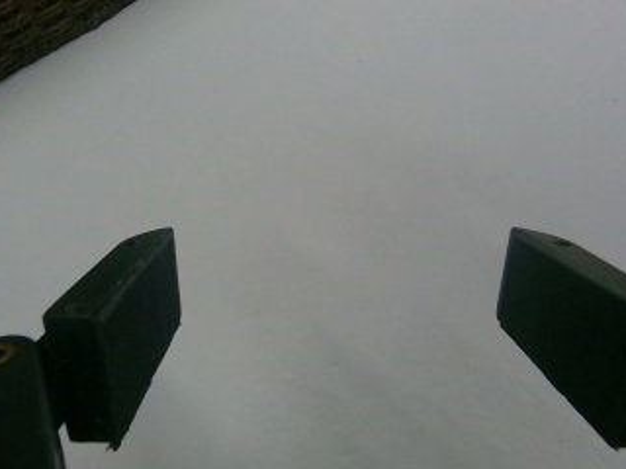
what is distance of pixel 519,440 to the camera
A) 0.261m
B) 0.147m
B
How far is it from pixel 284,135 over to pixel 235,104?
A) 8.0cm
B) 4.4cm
B
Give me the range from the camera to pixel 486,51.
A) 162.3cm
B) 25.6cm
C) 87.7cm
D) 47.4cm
B
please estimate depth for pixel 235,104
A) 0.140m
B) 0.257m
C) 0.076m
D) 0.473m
B
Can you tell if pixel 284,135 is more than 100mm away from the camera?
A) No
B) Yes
B
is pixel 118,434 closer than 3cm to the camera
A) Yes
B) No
B
